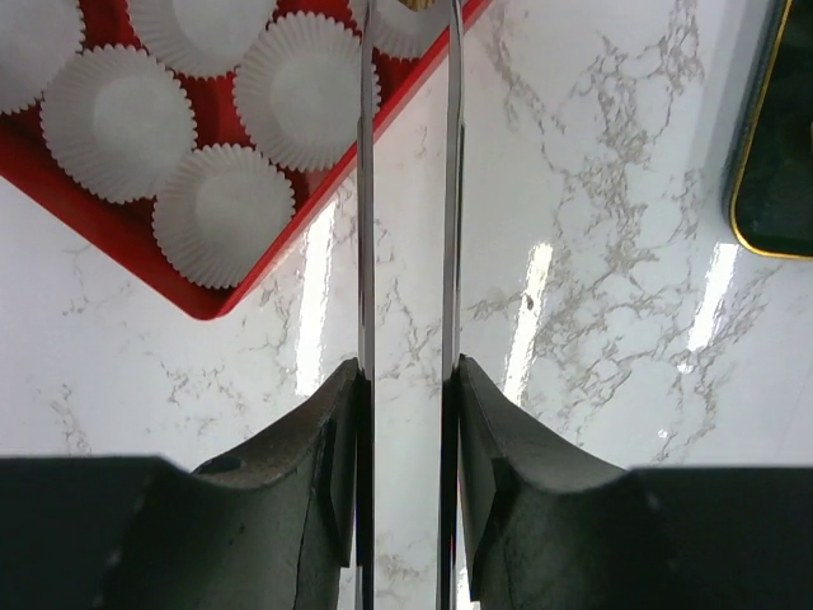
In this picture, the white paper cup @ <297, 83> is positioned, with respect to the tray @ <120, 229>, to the right.
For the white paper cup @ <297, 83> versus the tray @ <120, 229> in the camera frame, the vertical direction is up.
